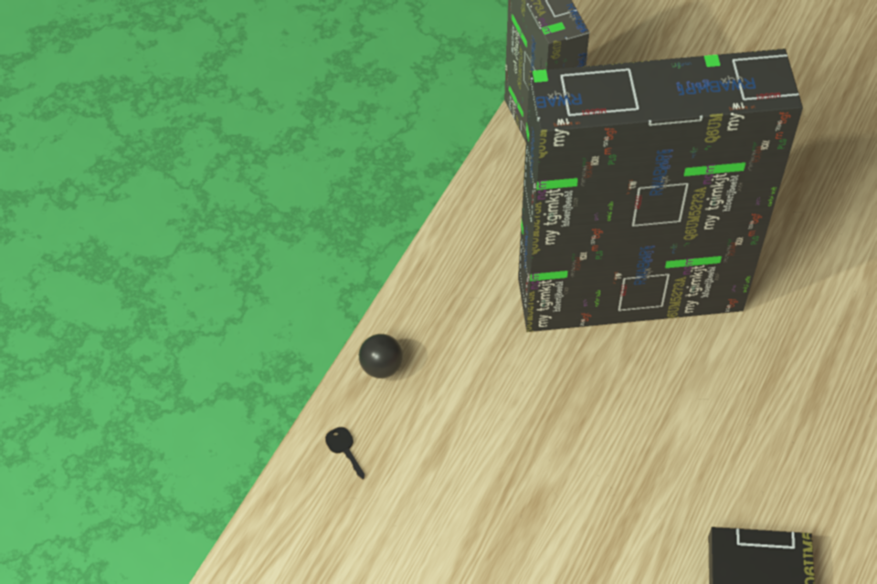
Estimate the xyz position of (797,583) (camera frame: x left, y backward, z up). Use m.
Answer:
(-0.288, -1.259, -0.234)

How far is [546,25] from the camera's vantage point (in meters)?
1.36

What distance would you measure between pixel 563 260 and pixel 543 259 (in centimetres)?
1.8

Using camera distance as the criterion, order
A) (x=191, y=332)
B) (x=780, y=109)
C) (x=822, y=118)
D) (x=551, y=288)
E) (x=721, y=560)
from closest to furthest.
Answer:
(x=780, y=109) → (x=721, y=560) → (x=551, y=288) → (x=822, y=118) → (x=191, y=332)

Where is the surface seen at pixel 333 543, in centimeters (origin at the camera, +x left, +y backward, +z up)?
(8.7, -130.5, -20.9)

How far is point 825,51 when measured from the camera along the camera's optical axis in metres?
1.58

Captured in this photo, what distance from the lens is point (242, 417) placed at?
7.001 feet

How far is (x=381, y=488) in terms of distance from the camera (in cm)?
133.1

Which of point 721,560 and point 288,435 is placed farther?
point 288,435

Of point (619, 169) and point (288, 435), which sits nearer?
point (619, 169)

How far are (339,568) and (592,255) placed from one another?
1.097 ft

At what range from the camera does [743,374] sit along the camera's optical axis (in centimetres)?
138.6

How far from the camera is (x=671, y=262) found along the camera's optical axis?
1.34m

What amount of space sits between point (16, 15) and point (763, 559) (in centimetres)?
170.5

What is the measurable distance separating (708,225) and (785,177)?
239 millimetres

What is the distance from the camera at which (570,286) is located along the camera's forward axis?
1352mm

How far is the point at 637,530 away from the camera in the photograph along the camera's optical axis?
1308 millimetres

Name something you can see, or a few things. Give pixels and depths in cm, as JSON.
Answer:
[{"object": "box", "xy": [650, 186], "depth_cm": 123.9}, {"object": "key", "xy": [343, 446], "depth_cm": 134.9}]
